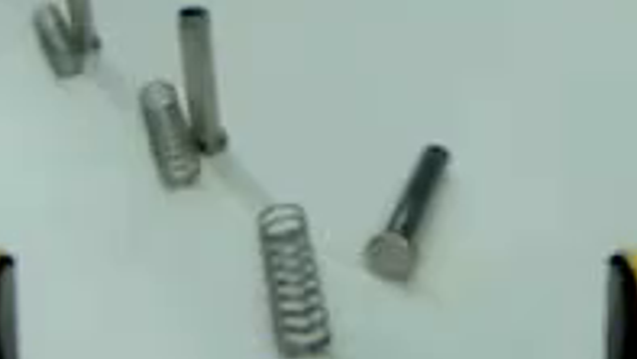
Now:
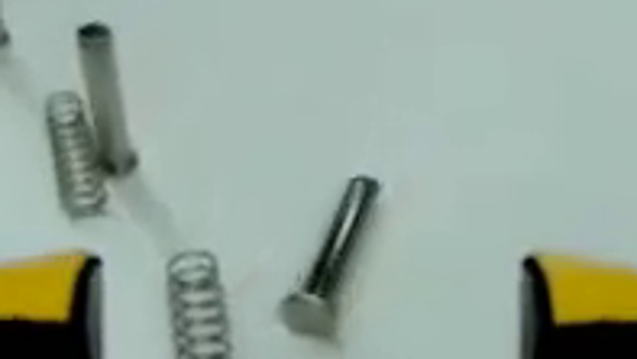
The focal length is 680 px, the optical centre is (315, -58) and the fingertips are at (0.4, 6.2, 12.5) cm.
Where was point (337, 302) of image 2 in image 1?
[416, 248]
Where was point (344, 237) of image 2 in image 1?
[420, 190]
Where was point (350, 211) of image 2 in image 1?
[423, 175]
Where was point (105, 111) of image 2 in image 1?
[199, 93]
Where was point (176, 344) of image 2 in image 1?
[268, 285]
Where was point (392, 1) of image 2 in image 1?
[454, 10]
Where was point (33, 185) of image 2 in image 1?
[129, 164]
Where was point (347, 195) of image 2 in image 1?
[420, 162]
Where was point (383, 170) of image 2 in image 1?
[452, 144]
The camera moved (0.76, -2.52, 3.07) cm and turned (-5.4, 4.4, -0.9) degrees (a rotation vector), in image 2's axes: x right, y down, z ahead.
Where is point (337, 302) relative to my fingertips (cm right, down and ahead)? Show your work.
In image 1: (416, 248)
Lens distortion: too large to triangulate
Depth by eye: about 16.9 cm
Right of the camera: about 0.6 cm
Down from the camera: about 9.9 cm
From the fingertips = (right, down, depth) - fingertips = (0.6, 9.9, 16.9) - (0.4, 6.2, 12.5) = (0.2, 3.7, 4.4) cm
Would closing now pinch that exact spot? no
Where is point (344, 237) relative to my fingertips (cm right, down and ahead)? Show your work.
In image 1: (420, 190)
Lens distortion: noticeable, but triangulation still works here
With the camera's turn undone = (420, 190) rotated by (5.4, -4.4, 0.9) degrees = (362, 119)
Shift in y = 119 - 237 = -118 px
Pixels from centre = 119 - (-58) = 177 px
Depth = (focal length * move down - pixels from centre * move ahead) / shift = (680 * (-2.52) - 177 * 3.07) / (-118) = (-1713.6 - 543.39) / (-118) = -2256.99 / (-118) = 19.1 cm
Right of the camera: about 0.9 cm
Down from the camera: about 8.9 cm
From the fingertips = (right, down, depth) - fingertips = (0.9, 8.9, 19.1) - (0.4, 6.2, 12.5) = (0.5, 2.7, 6.6) cm
Would closing now pinch that exact spot? no
